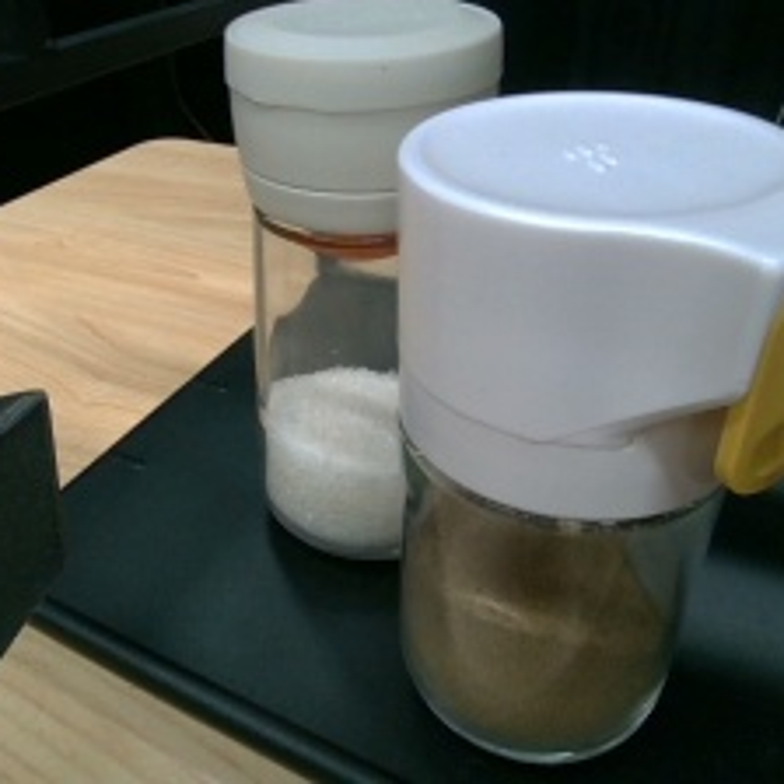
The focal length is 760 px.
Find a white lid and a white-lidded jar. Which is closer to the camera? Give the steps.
White lid: pixel (621, 218), depth ≈ 9.0 cm
White-lidded jar: pixel (344, 64), depth ≈ 13.6 cm
Compare the depths: 9.0 < 13.6
Closer: white lid
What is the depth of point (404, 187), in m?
0.11
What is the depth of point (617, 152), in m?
0.11
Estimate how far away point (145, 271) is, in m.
0.39
